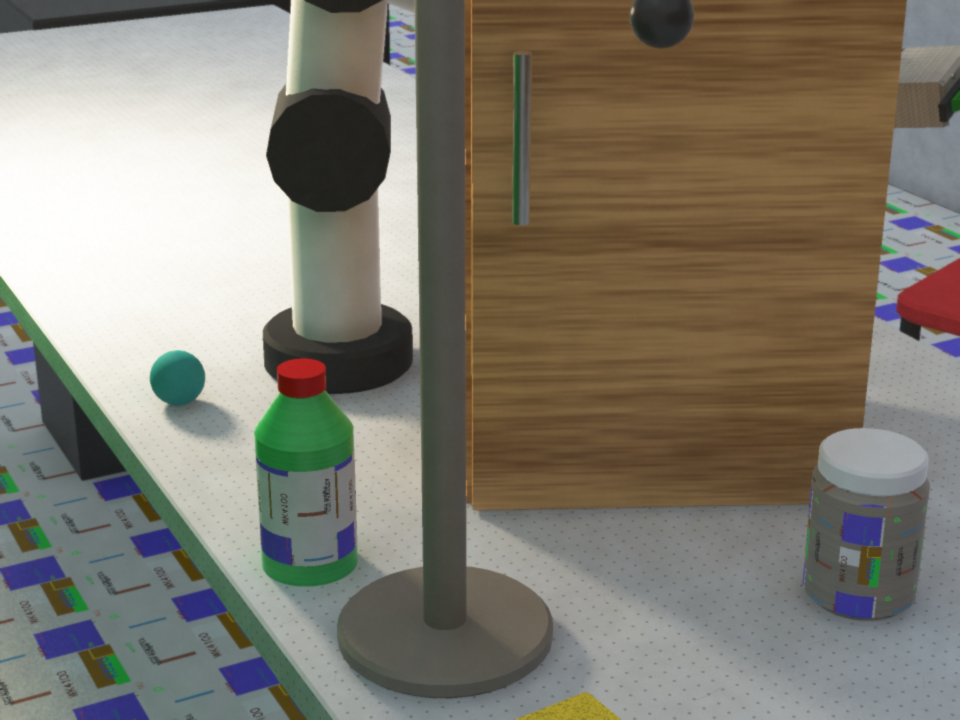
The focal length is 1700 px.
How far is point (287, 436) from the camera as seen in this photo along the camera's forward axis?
1.044 meters

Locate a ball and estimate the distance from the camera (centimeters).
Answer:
(177,377), 129.8 centimeters

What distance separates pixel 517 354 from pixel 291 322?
32.1cm

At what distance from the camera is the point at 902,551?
3.353 feet

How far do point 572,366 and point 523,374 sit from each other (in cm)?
3.3

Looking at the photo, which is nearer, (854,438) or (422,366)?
(422,366)

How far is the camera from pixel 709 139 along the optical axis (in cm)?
106.5

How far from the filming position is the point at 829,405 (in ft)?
3.753

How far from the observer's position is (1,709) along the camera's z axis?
2.209 m

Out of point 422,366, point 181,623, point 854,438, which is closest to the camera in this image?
point 422,366

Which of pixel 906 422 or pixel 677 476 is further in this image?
pixel 906 422

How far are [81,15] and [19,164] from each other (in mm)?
684

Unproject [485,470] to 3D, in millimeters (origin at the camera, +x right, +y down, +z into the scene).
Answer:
(4, 75, 1153)

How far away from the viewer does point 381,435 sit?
1.276 m

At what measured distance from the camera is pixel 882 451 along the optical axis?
102.8cm

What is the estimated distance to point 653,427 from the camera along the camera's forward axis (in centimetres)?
114.5

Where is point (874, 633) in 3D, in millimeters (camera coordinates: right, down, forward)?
(239, 166, 1032)

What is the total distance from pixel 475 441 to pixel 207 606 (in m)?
1.380
